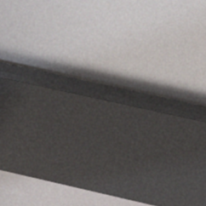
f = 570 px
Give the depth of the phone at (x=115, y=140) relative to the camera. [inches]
10.2 in
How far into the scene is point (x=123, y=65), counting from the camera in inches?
9.2 in
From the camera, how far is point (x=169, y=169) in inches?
10.3 in
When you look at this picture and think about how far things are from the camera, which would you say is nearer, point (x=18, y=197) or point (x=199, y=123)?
Point (x=199, y=123)
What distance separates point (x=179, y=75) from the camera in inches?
9.0 in
